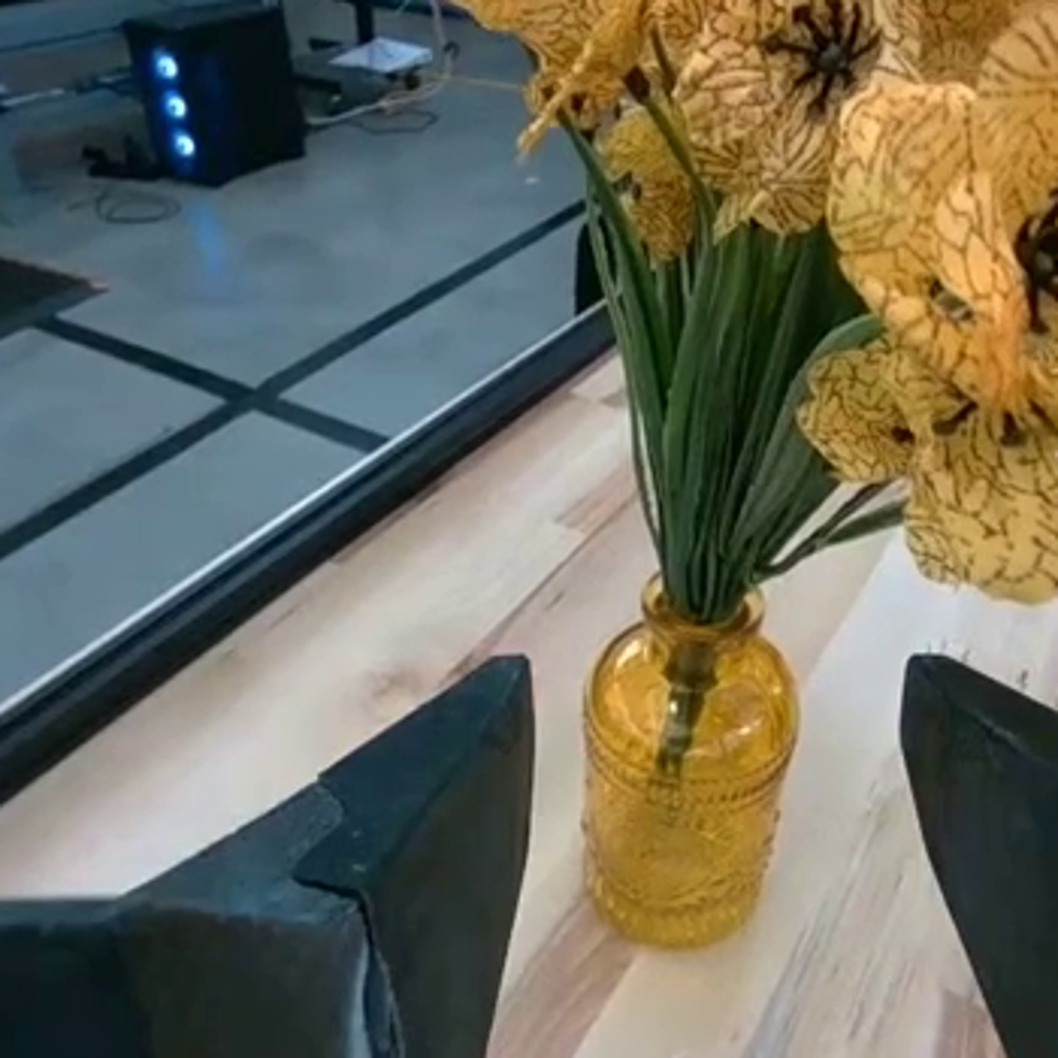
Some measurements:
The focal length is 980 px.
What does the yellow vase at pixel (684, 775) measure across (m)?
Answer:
Roughly 0.059 m.
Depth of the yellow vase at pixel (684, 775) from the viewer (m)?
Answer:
It's 0.268 m away.
